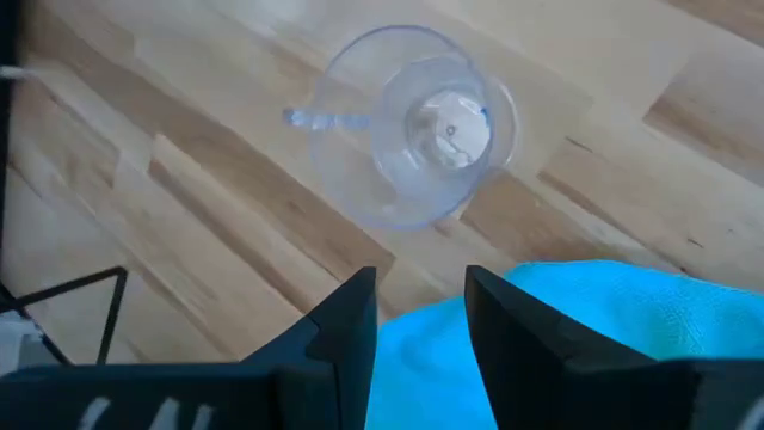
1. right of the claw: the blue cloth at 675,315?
Yes.
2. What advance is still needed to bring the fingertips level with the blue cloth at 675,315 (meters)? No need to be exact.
About 0.05 meters.
